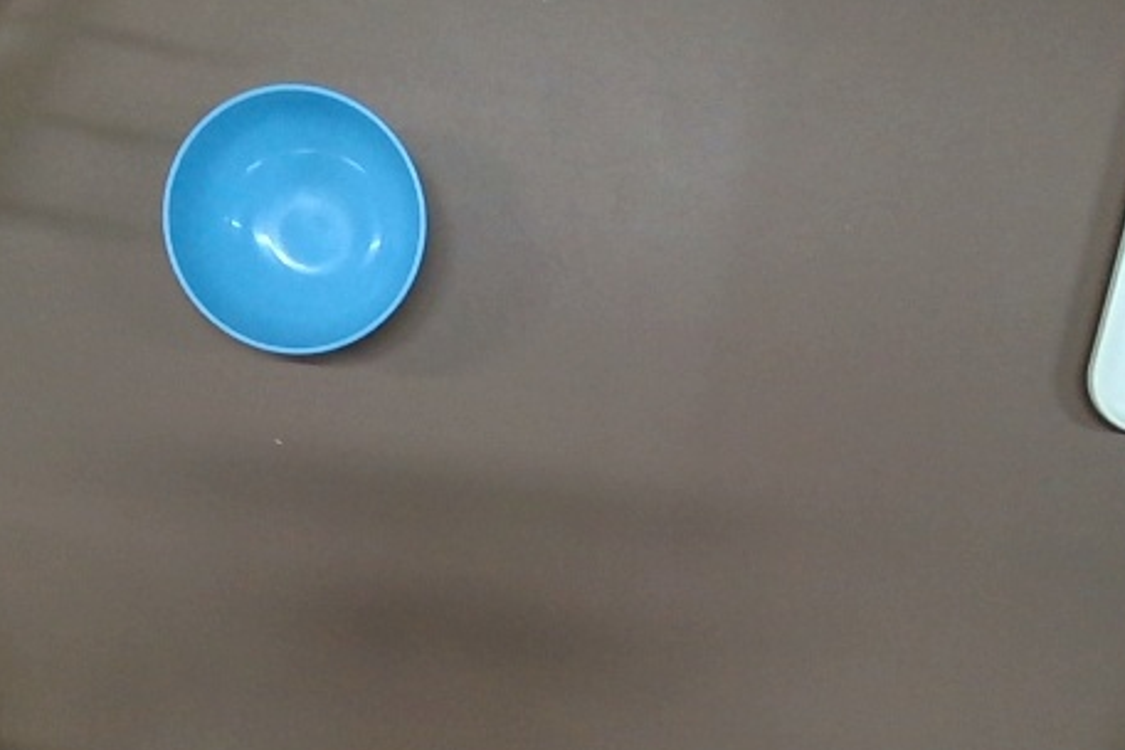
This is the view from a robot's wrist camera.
1. Before the grasp: does the blue bowl fit within a 4 inches grip aperture?
A: Yes B: No
B: No
2. Guess how far the blue bowl is from the lens.
A: 20.4 inches B: 9.7 inches
A: 20.4 inches
